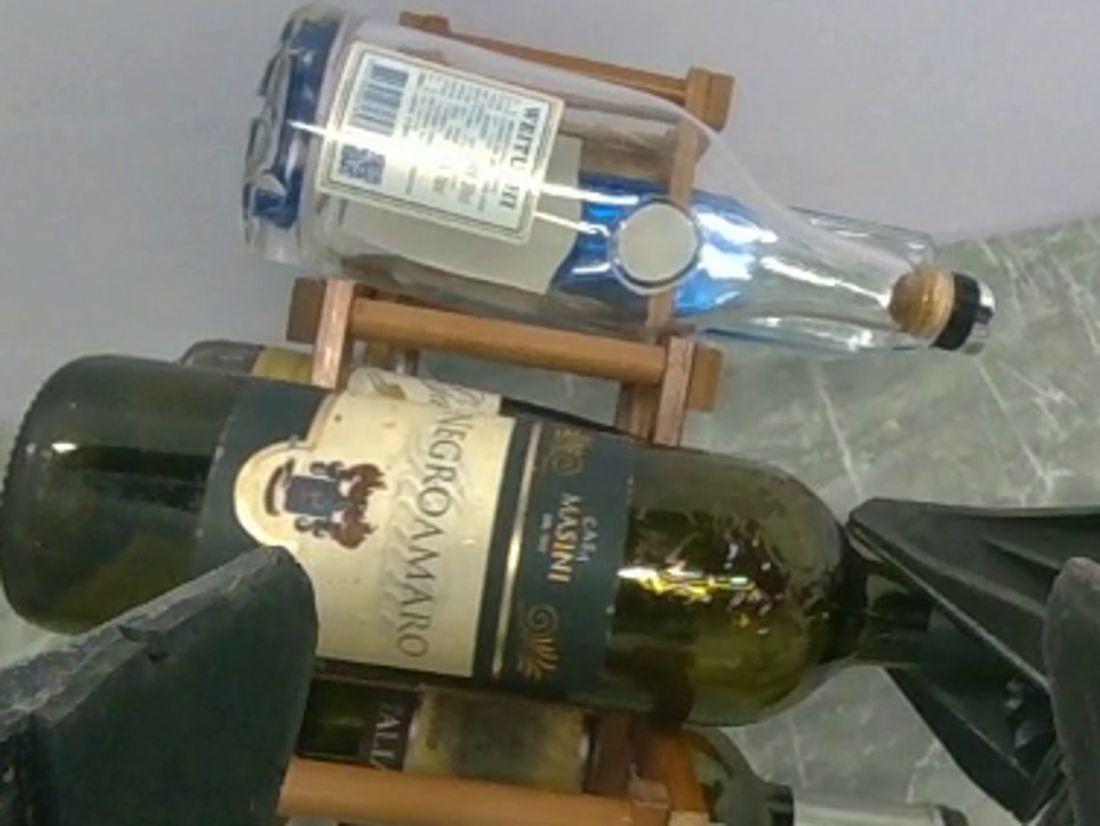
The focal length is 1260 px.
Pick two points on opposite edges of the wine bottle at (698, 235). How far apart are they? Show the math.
True size ≈ 26.2 cm
Edge pixels: (254, 121), (994, 311)
Apparent size = √((994 - 254)² + (311 - 121)²) = 764 px
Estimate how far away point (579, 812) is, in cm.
28.6
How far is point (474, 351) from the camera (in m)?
0.39
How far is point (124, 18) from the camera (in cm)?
50.2
